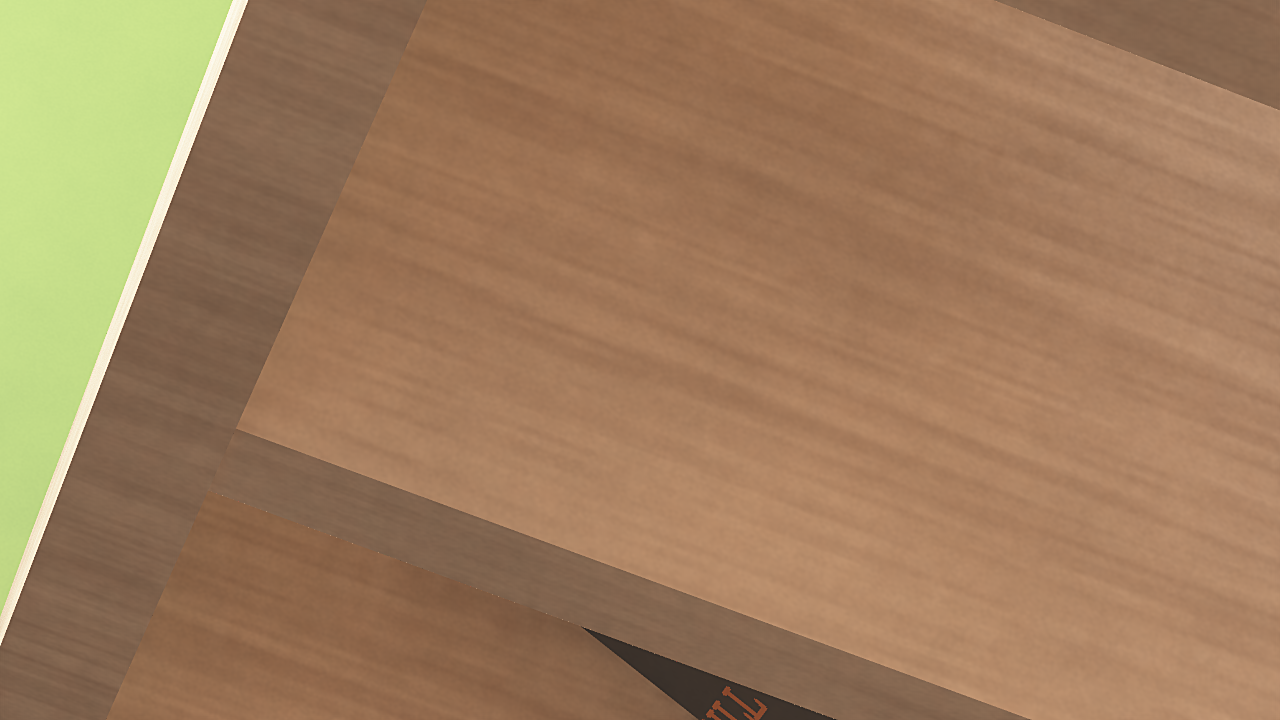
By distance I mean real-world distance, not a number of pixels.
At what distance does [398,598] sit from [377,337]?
0.463 feet

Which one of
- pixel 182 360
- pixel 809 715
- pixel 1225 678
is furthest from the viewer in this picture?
pixel 809 715

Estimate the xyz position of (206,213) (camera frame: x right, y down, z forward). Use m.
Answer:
(-0.044, -0.015, 0.454)

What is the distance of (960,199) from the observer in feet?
1.74

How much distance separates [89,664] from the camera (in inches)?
21.38

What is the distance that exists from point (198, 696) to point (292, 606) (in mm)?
20

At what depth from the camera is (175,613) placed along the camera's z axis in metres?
0.62

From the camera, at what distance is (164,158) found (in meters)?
0.99

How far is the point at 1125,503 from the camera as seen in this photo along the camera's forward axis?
20.34 inches

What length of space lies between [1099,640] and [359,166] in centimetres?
9.9

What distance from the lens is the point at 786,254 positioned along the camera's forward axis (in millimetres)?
520

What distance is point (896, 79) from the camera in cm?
53.6

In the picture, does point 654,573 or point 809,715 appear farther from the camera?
point 809,715

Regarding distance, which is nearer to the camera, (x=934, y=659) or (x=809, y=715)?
(x=934, y=659)

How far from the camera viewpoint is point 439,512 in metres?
0.49

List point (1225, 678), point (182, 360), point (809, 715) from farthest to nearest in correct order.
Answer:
1. point (809, 715)
2. point (1225, 678)
3. point (182, 360)

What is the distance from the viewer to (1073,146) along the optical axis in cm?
53.9

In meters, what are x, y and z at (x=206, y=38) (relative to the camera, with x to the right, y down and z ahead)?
(-0.097, -0.072, 1.007)

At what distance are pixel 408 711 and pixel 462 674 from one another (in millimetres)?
10

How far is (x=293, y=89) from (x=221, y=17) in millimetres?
584

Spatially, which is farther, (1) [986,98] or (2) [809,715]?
(2) [809,715]

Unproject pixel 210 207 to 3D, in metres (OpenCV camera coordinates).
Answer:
(-0.043, -0.015, 0.453)

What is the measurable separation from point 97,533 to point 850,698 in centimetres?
8.8
